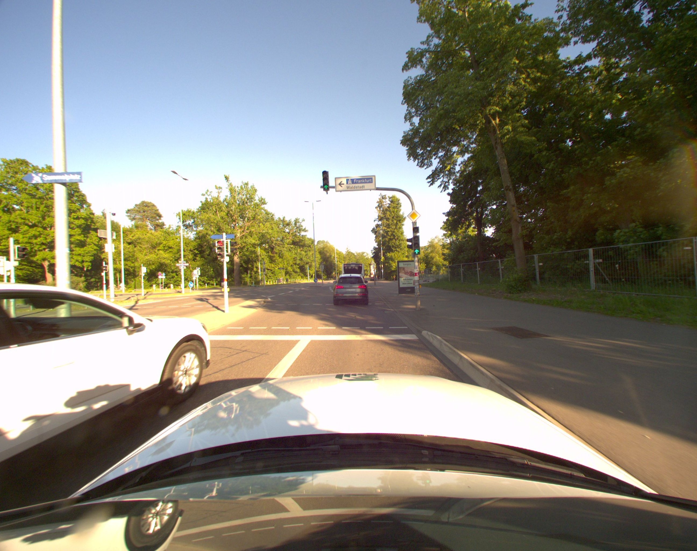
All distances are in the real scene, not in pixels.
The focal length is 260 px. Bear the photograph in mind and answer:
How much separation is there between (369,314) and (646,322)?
299 inches

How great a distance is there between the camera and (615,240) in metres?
10.6

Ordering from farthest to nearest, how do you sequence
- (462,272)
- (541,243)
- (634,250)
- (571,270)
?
(462,272) > (541,243) > (571,270) > (634,250)

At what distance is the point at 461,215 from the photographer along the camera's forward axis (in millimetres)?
25429

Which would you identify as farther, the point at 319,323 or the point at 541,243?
the point at 541,243

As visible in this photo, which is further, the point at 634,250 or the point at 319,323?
the point at 634,250

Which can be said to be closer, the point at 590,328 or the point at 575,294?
the point at 590,328

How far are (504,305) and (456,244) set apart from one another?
70.9 ft

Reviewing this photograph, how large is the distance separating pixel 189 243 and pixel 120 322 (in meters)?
68.0

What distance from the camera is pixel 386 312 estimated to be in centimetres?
1108

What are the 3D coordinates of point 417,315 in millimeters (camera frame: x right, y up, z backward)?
(2427, -1542, -9893)

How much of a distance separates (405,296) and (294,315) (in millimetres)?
8859

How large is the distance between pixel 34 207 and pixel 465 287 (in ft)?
202

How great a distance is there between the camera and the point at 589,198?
11985 millimetres

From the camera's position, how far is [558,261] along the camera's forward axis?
1455 centimetres

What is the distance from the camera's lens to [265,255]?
66130mm

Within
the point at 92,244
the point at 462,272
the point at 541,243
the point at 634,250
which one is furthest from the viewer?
the point at 92,244

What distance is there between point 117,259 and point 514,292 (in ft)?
211

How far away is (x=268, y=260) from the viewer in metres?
69.9

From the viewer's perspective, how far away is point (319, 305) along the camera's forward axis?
13.9 meters

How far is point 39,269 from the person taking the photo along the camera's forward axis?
49004 mm

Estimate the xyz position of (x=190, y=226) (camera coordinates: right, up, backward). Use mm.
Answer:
(-41927, 11924, -66981)

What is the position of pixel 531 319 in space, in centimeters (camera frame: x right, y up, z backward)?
(496, -124, -725)
